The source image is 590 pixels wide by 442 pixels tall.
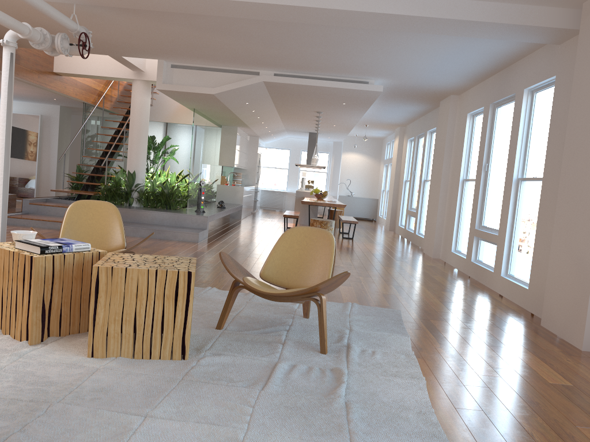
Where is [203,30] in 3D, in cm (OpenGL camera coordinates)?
(-106, 220, -591)

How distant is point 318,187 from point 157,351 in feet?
49.6

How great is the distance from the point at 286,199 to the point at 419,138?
7127 millimetres

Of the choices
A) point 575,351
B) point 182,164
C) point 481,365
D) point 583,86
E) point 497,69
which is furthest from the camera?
point 182,164

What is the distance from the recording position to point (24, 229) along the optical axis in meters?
7.55

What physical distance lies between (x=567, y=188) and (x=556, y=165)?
573 mm

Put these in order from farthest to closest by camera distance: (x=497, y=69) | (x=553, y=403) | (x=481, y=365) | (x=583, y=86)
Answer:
(x=497, y=69) → (x=583, y=86) → (x=481, y=365) → (x=553, y=403)

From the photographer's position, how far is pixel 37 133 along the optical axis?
39.8 ft

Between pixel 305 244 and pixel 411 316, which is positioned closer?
pixel 305 244

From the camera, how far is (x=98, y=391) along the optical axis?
242 centimetres

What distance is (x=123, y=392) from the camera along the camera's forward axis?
2.43m

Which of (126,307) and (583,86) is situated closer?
(126,307)

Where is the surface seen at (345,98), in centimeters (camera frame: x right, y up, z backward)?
(85, 205, -851)

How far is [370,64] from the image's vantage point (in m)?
6.81

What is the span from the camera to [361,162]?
671 inches

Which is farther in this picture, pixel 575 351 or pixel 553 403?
pixel 575 351

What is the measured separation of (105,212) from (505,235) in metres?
4.32

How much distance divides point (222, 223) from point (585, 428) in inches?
364

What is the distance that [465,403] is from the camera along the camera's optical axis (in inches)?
106

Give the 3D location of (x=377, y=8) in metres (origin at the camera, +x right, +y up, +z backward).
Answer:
(0.73, 1.88, -4.52)

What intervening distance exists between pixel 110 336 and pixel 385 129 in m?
12.2

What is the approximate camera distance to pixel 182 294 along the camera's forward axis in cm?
287

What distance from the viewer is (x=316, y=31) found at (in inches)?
217
